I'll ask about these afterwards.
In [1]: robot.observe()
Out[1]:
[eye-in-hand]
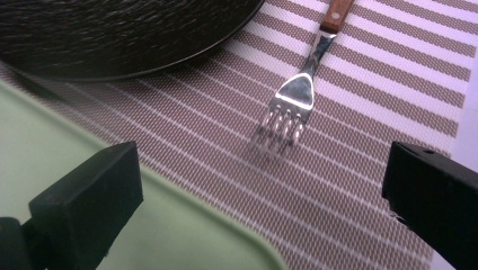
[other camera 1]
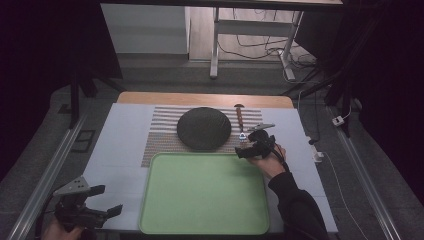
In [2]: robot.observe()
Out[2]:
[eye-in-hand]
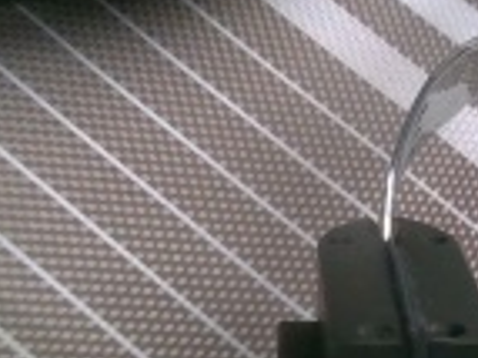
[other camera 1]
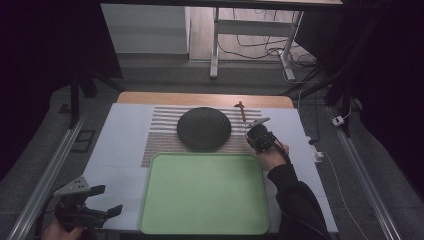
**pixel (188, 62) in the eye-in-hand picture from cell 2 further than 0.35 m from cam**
no

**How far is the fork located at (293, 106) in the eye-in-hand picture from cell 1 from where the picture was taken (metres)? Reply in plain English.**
Approximately 0.146 m.

